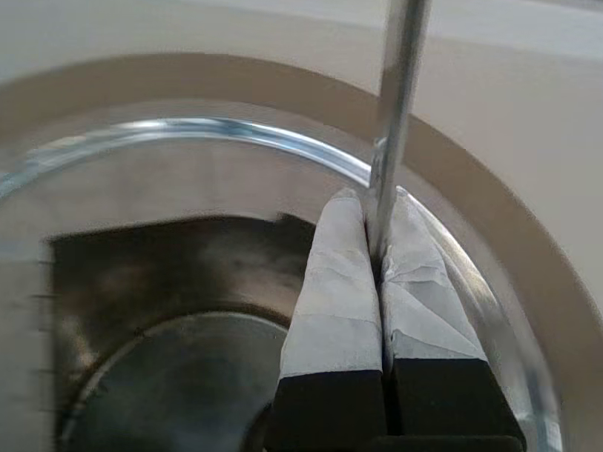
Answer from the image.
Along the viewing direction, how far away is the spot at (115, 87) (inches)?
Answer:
9.2 inches
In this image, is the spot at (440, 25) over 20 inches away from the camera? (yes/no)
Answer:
No
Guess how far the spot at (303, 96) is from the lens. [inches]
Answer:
9.6 inches
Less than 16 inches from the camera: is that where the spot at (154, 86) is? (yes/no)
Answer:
Yes
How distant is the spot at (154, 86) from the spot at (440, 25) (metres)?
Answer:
0.163 metres
